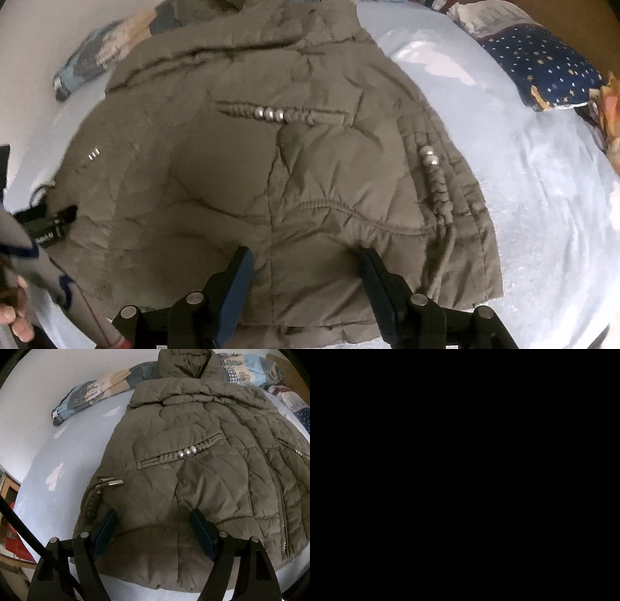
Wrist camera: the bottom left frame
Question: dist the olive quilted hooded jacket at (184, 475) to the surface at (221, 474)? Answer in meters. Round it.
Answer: 0.04 m

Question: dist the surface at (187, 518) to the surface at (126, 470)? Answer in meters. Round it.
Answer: 0.10 m

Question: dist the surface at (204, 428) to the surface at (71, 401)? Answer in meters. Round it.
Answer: 0.82 m

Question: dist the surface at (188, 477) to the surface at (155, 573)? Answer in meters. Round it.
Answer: 0.11 m

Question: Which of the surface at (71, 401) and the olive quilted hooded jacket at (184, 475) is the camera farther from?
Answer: the surface at (71, 401)

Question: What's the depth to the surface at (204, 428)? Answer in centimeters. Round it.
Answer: 17 cm

